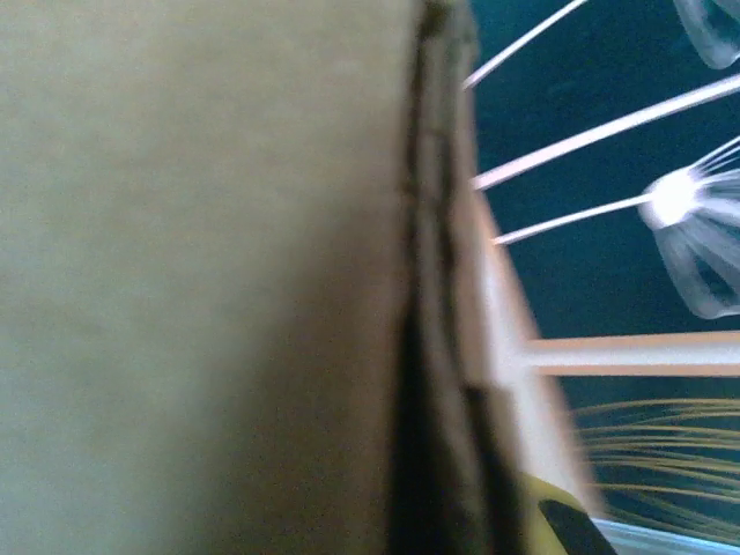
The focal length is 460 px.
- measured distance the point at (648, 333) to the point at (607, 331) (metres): 0.031
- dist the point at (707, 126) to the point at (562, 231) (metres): 0.117
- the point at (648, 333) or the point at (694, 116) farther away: point at (648, 333)
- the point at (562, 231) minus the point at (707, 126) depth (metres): 0.085
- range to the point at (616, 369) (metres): 0.409
